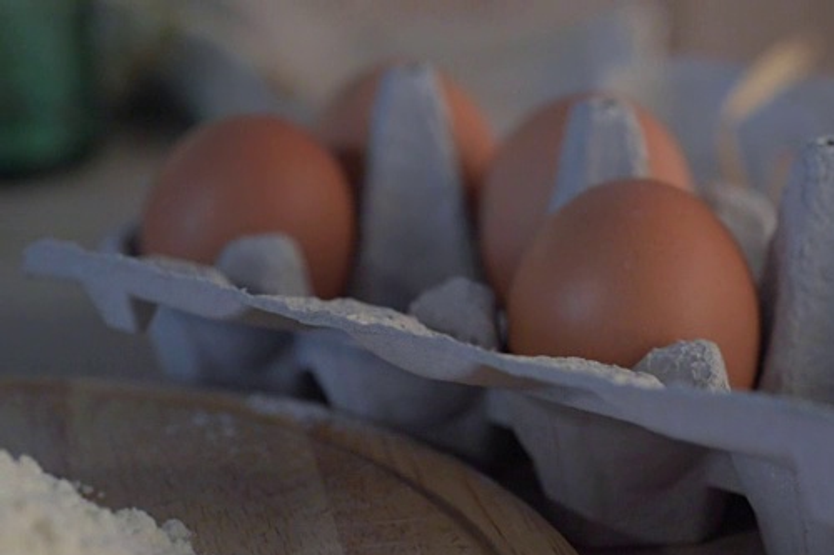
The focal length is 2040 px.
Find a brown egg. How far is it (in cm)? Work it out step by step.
Location: (634, 280)
Edge pixels: (517, 274), (754, 290)
Size in pixels = √((754 − 517)² + (290 − 274)²) = 238 px
Real size ≈ 4.3 cm
Depth = focal length × real size ÷ size in pixels = 2040 × 4.3 ÷ 238 = 36.9 cm
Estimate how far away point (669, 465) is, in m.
0.37
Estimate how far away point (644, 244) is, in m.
0.37
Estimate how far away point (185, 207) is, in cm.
42.8
